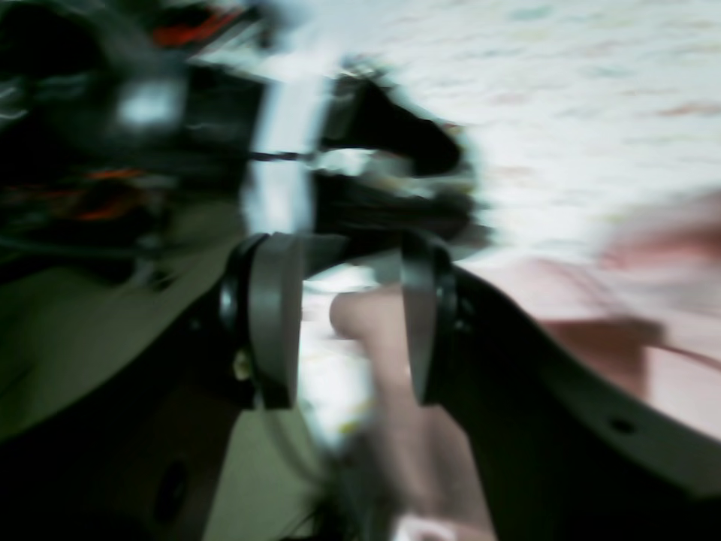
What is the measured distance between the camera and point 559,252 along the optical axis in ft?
0.843

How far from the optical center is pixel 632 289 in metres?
0.240

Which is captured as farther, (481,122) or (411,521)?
(481,122)

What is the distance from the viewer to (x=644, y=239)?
0.248 meters

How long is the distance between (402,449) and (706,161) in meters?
0.253

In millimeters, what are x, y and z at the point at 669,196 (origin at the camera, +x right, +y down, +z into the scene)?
(187, -45, 254)

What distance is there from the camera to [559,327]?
0.787 ft

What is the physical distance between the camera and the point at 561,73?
29.8cm

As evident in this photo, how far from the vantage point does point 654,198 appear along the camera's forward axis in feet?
0.838

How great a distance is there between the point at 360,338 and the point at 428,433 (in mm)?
70

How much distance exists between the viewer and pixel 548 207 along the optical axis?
0.270 meters

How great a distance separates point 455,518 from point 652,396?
4.70 inches

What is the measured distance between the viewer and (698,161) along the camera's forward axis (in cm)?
25.8

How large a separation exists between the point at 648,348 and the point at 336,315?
0.179 meters

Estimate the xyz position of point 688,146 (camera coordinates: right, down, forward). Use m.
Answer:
(0.205, -0.078, 0.262)

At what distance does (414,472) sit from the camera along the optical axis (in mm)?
228

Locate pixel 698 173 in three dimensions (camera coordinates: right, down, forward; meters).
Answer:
(0.205, -0.059, 0.255)

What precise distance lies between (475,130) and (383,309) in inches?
5.98

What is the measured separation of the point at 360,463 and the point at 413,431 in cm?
3.7
